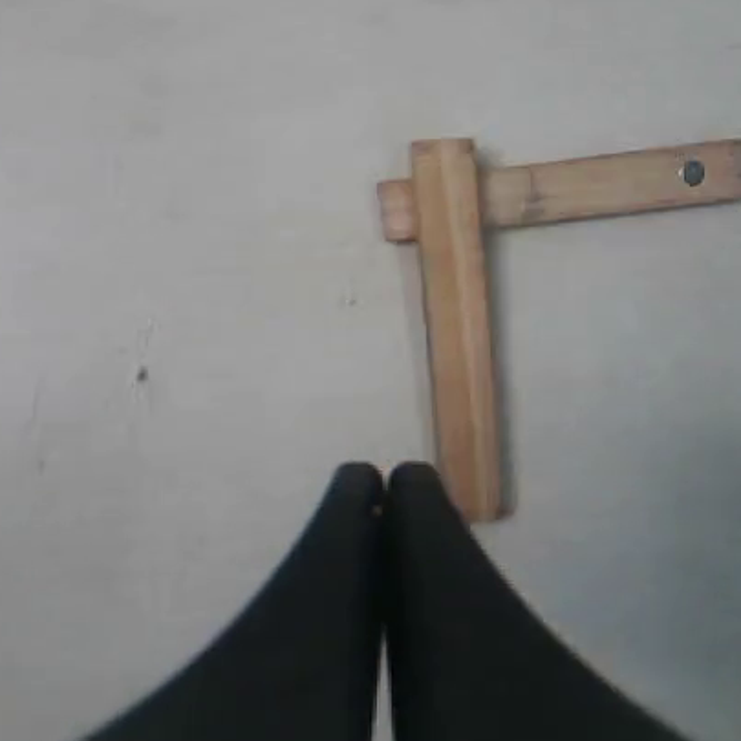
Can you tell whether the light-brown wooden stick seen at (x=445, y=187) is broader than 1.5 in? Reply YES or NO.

NO

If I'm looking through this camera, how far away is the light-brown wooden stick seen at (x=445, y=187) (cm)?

25.1 cm

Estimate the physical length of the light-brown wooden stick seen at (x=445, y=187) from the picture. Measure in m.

0.107 m

